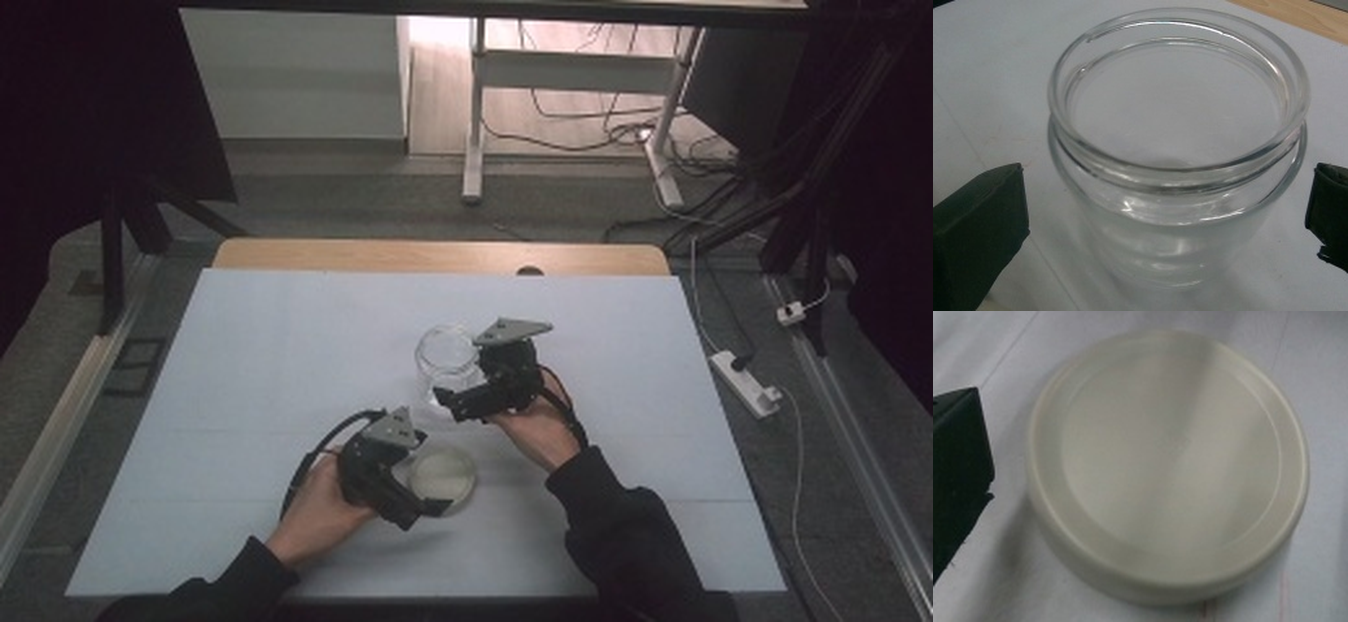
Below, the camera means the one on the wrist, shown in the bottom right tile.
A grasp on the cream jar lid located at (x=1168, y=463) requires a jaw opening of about 7.8 cm.
